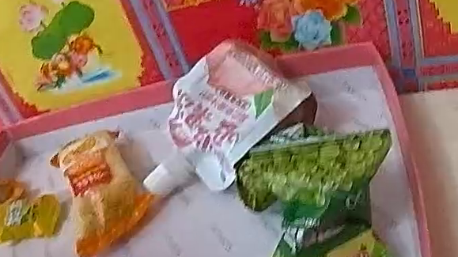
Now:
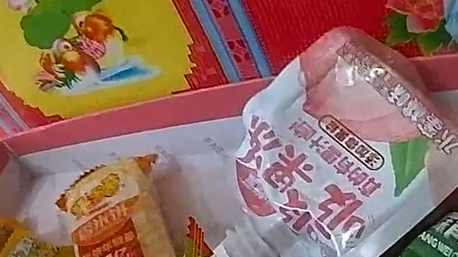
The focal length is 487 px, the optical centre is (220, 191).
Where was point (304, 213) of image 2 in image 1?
[206, 136]
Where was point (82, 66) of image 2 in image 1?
[70, 72]
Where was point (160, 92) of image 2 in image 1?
[120, 88]
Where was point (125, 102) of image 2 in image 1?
[97, 96]
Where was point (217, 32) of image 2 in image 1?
[159, 48]
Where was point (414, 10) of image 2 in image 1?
[274, 27]
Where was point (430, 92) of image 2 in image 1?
[290, 78]
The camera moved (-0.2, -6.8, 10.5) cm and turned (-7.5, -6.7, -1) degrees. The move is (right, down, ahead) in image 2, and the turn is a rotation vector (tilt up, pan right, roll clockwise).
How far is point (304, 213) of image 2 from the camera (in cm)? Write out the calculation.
Same point in image 1: (206, 136)
Lens distortion: small
Without the rotation = (206, 136) rotated by (7.5, 6.7, 1) degrees = (265, 70)
Shift in y = 70 - 213 = -143 px
Pixels from centre = 70 - 191 = -121 px
Depth = (focal length · move down - pixels from centre · move ahead) / shift = (487 · (-6.8) - (-121) · 10.5) / (-143) = (-3311.6 - (-1270.5)) / (-143) = -2041.1 / (-143) = 14.3 cm
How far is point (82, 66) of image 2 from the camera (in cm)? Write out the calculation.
Same point in image 1: (70, 72)
Lens distortion: too large to triangulate
Depth by eye ≈ 21.1 cm
